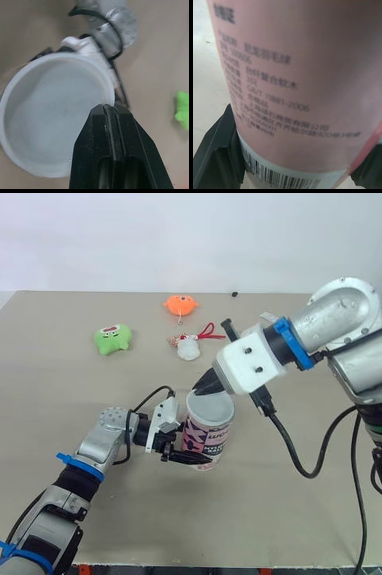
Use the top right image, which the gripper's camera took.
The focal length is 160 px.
Which is nearer to the camera, would you say: point column 312, row 182 or point column 347, row 31? Answer in a sentence. Of point column 312, row 182 and point column 347, row 31, the one in front from the camera's view is point column 347, row 31.
What's the camera depth reading for point column 317, row 59? Answer in a sentence. Point column 317, row 59 appears at a camera distance of 4.0 centimetres.
What's the camera depth reading for the pink tube seen at column 300, row 78? Answer in a sentence. Looking through the camera, the pink tube seen at column 300, row 78 is about 4.3 centimetres away.
Of the barcode seen at column 285, row 182 and point column 362, row 8, which one is farther from the camera? Answer in a sentence. Between point column 362, row 8 and the barcode seen at column 285, row 182, the object deeper in the scene is the barcode seen at column 285, row 182.
What is the depth value of point column 315, row 45? Answer in a sentence. From the lens, point column 315, row 45 is about 3.9 centimetres away.
Work out how far point column 369, row 172 is from the camera's viewpoint. Answer in a sentence. Point column 369, row 172 appears at a camera distance of 6.5 centimetres.
If I'm looking through this camera, how far away is point column 315, row 18? Answer in a sentence. As far as I can tell, point column 315, row 18 is 3.6 centimetres from the camera.
How far from the pink tube seen at column 300, row 78 is the barcode seen at column 285, row 182? Answer in a sentence. The distance of the barcode seen at column 285, row 182 from the pink tube seen at column 300, row 78 is about 4.0 centimetres.
